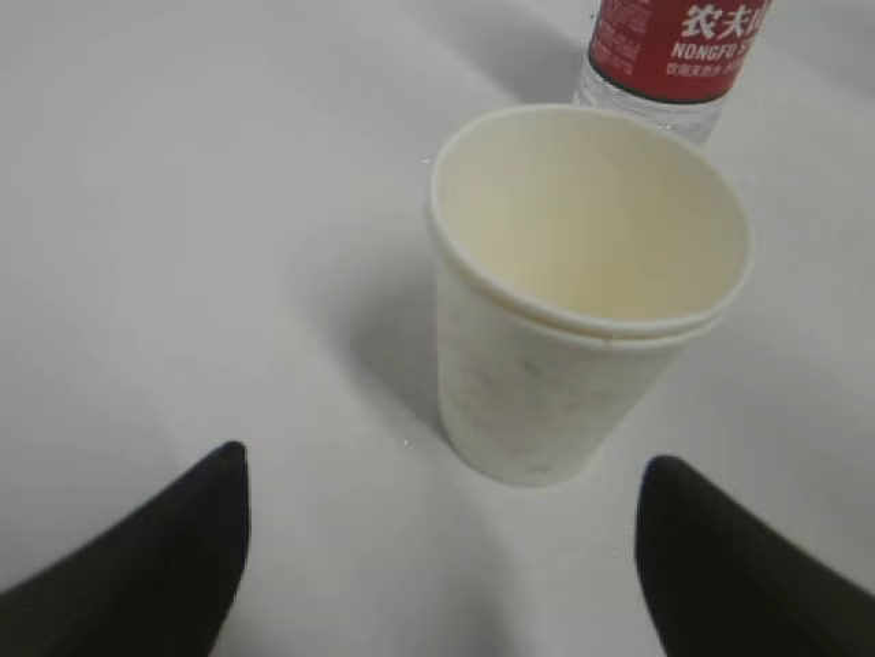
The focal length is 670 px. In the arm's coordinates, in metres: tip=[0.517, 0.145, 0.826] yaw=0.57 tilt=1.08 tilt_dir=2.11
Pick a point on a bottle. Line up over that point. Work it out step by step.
Bottle: pixel (663, 62)
Where the gripper would land: (432, 595)
Gap right in the picture: about 0.088 m
Gap up in the picture: about 0.194 m
Picture right, in the arm's axes = (cos(yaw), sin(yaw)) = (cos(0.57), sin(0.57)) = (0.842, 0.540)
Picture up, in the arm's axes = (-sin(yaw), cos(yaw)) = (-0.540, 0.842)
Move = gap right * picture right + gap up * picture up = 0.088 * (0.842, 0.540) + 0.194 * (-0.540, 0.842) = (-0.031, 0.211) m
Target = tip + move = (0.517, 0.145) + (-0.031, 0.211) = (0.486, 0.356) m
Distance to move = sqrt((-0.031)^2 + 0.211^2) = 0.213 m
Lined up to begin with (within 0.02 m)? 0.213 >= 0.02, so no
